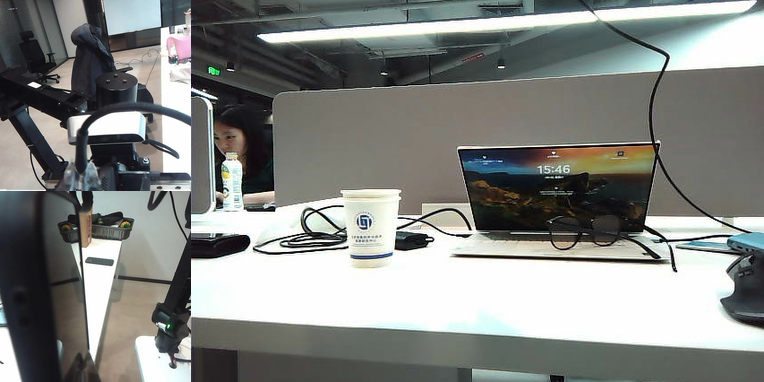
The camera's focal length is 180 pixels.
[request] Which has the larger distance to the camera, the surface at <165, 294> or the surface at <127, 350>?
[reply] surface at <165, 294>
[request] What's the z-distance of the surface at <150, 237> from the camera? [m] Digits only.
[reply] 2.07
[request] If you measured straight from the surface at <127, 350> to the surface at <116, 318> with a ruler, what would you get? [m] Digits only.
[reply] 0.39
